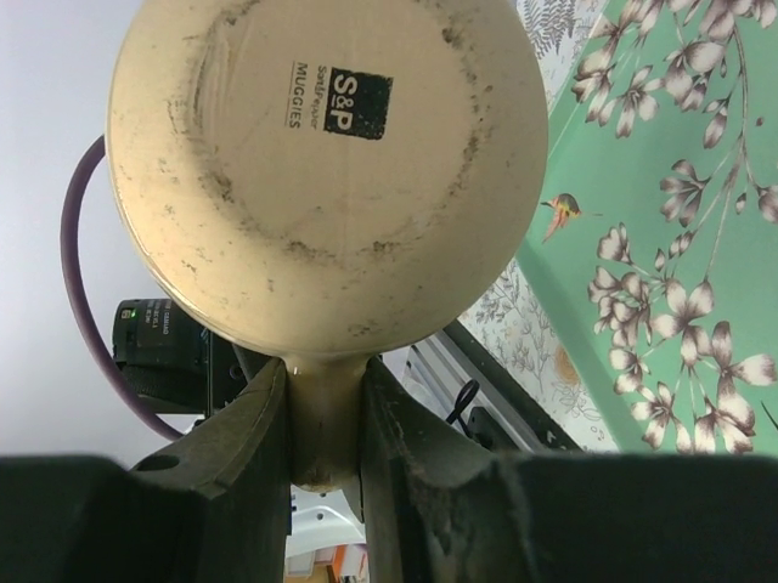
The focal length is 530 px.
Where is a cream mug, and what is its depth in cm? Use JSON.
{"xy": [326, 130], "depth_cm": 8.8}
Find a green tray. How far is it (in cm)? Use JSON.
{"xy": [677, 254], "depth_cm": 33.7}
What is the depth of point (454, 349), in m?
0.643
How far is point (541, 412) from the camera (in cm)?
46.7
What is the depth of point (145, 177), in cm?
9.2
